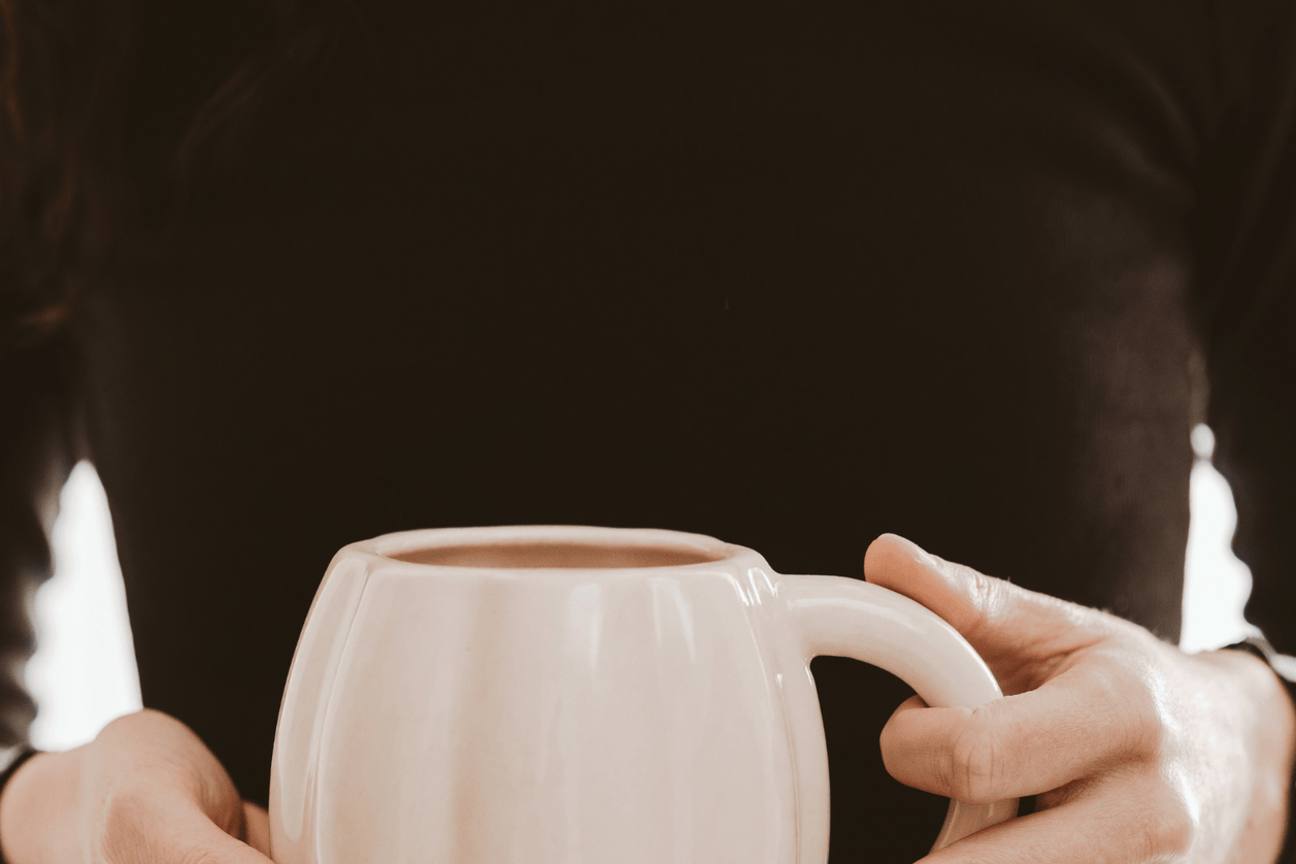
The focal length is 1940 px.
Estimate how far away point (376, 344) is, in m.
0.563
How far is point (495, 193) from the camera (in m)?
0.555
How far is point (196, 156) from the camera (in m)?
0.578
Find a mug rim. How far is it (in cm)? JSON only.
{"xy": [550, 536], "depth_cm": 45.6}
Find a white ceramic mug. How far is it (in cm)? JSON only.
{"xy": [569, 789], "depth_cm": 39.2}
